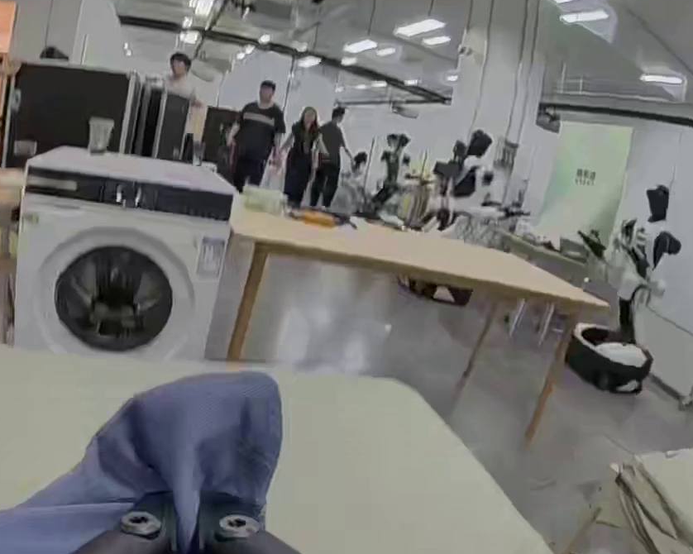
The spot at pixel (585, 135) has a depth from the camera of 4.74 m.
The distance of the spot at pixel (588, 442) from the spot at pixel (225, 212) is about 2.45 m.
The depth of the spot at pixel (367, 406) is 0.90 m.
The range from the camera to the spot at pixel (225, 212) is 1.27 m.
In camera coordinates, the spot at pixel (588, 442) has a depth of 2.50 m.
